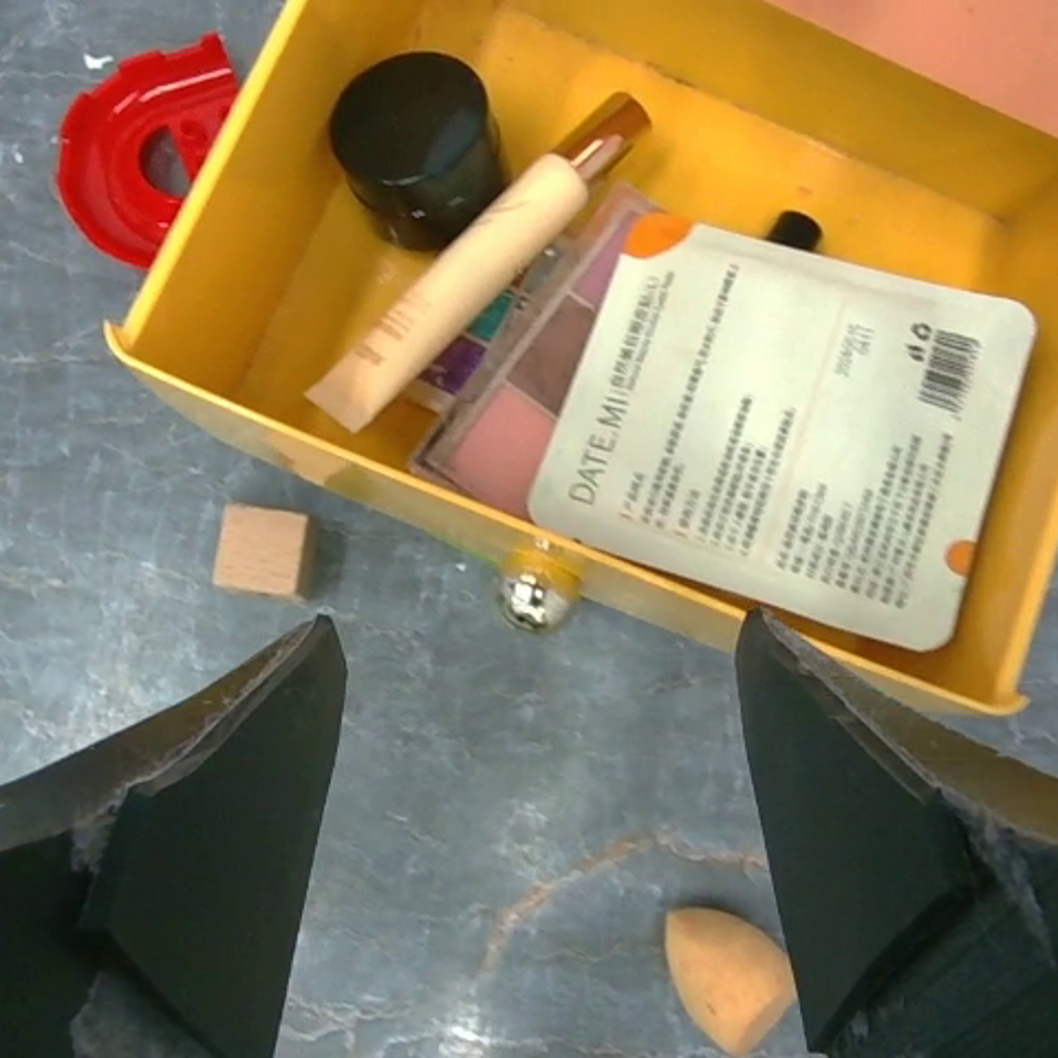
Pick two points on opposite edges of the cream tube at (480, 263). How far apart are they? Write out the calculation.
True size ≈ 12.4 cm
Opposite edges: (331, 413), (638, 106)
Size in pixels = √((638 − 331)² + (413 − 106)²) = 434 px
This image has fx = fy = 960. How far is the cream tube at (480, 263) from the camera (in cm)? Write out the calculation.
Distance from the camera = focal length × true size / size in pixels = 960 × 12.4 / 434 = 27.4 cm
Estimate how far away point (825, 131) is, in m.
0.300
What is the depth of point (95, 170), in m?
0.369
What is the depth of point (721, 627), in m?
0.237
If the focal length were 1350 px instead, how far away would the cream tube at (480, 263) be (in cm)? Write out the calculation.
Distance from the camera = focal length × true size / size in pixels = 1350 × 12.4 / 434 = 38.6 cm
